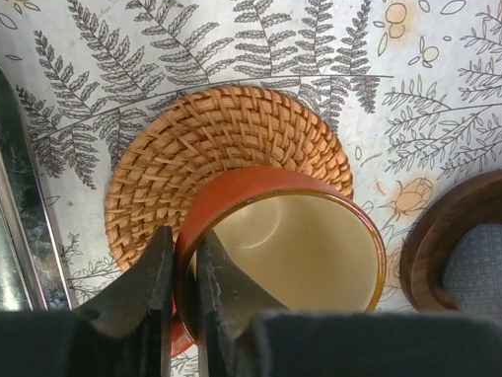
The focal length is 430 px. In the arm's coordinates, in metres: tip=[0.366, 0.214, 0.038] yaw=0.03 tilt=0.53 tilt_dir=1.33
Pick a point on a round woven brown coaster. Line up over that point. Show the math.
Round woven brown coaster: pixel (210, 139)
Going straight down, the gripper lands at: (176, 204)
Offset right in the picture ≈ 0.014 m
Offset up in the picture ≈ 0.027 m
Picture right, in the arm's axes = (cos(yaw), sin(yaw)) = (cos(0.03), sin(0.03)) = (1.000, 0.030)
Picture up, in the arm's axes = (-sin(yaw), cos(yaw)) = (-0.030, 1.000)
Move = offset right × picture right + offset up × picture up = 0.014 × (1.000, 0.030) + 0.027 × (-0.030, 1.000) = (0.013, 0.027) m
New position = tip + move = (0.366, 0.214) + (0.013, 0.027) = (0.379, 0.241) m
Distance to move = √(0.013² + 0.027²) = 0.030 m
Lined up before the move (within 0.02 m)? 0.030 ≥ 0.02, so no
